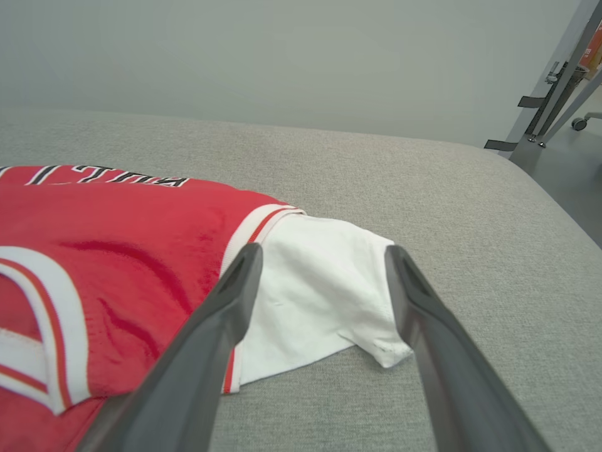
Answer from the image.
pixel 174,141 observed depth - 318 mm.
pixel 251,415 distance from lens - 154 mm.
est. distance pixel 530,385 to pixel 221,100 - 552 mm.
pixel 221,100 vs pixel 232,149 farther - Pixel 221,100.
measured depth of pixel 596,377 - 183 mm.
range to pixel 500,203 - 309 mm.
